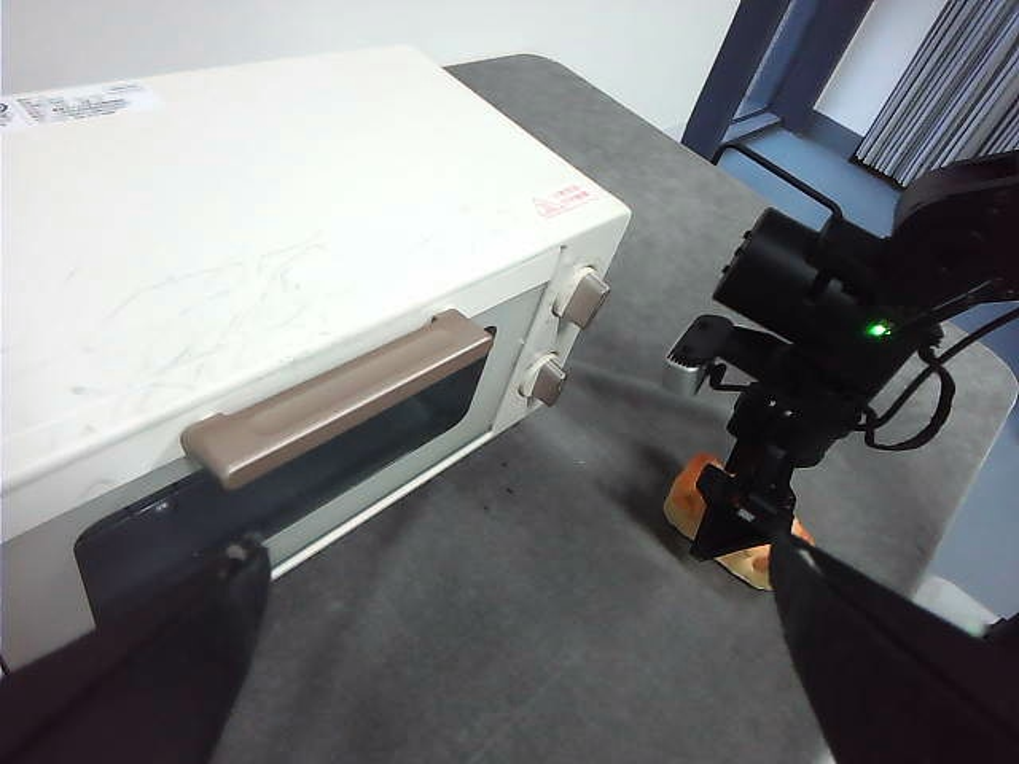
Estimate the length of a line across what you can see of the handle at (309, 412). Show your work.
Real span ≈ 13.2 cm
Edges: (200, 462), (485, 333)
Span in pixels = √((485 − 200)² + (462 − 333)²) = 313 px
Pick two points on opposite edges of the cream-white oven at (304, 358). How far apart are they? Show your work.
Real span ≈ 27.9 cm
Edges: (266, 62), (328, 542)
Span in pixels = √((328 − 266)² + (542 − 62)²) = 484 px
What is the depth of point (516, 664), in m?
0.428
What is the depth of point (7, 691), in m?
0.076
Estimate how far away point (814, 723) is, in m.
0.456
